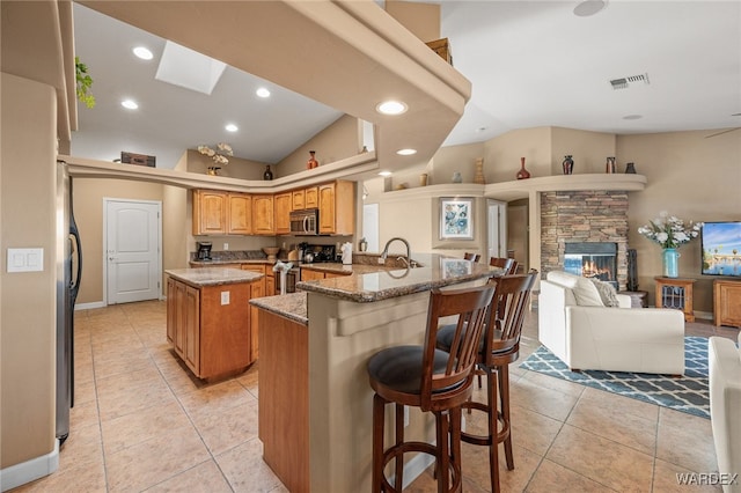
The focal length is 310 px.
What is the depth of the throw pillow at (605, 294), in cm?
331.8
